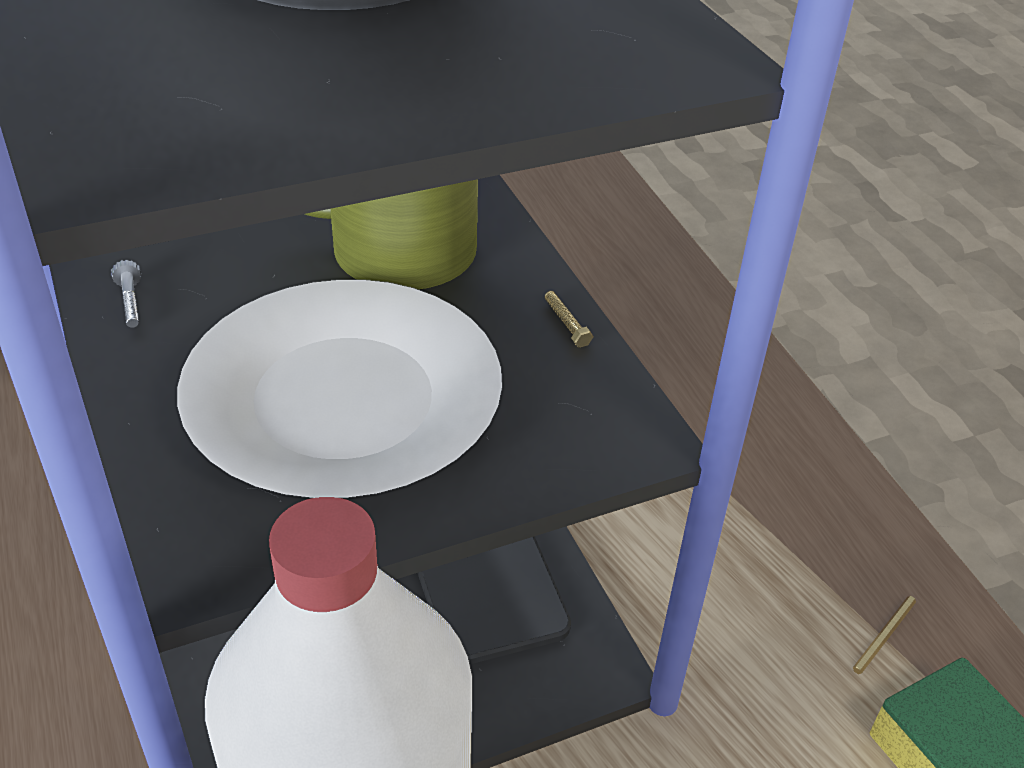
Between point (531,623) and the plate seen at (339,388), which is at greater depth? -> point (531,623)
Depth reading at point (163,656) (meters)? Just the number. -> 0.642
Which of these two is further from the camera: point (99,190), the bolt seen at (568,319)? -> bolt seen at (568,319)
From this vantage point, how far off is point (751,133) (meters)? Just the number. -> 2.410
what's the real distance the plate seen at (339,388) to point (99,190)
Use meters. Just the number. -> 0.219
